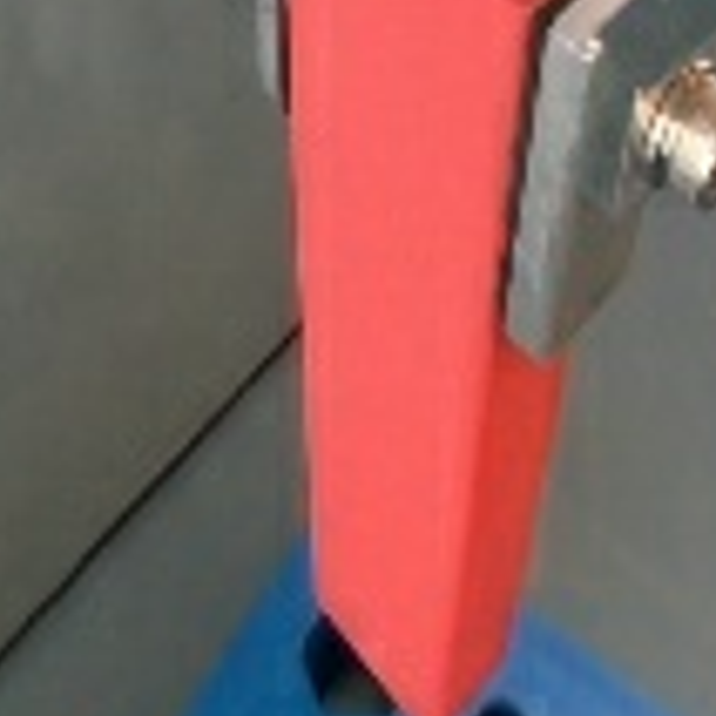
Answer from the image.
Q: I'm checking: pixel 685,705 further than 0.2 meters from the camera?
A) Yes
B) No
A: A
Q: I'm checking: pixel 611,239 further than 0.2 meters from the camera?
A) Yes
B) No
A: B
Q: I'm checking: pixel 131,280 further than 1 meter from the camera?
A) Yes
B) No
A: B
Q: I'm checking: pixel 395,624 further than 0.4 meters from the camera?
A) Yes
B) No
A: B
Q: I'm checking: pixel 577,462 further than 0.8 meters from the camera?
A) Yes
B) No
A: B
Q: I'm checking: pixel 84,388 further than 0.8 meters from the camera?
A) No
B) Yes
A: A
